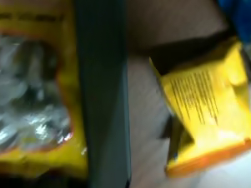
(1) Give an estimate of the distance between the surface at (152,89) and the small yellow packet seen at (210,105). (in metres)
Solution: 0.045
(2) Tell me if the small yellow packet seen at (210,105) is beyond 0.2 m from the camera.
Solution: no
(3) Need depth of the surface at (214,61) from the camera. (in metres)
Solution: 0.140
(4) Estimate the distance from the camera to the surface at (127,135). (in metres)
Solution: 0.178
(5) The surface at (130,53) is less than 0.26 m from camera, true?
Solution: yes
(6) Depth-wise, the surface at (169,80) or the surface at (152,89): which comes first?
Solution: surface at (169,80)
(7) How far is the surface at (127,135) away from the surface at (180,91)? (in metres)
Solution: 0.056
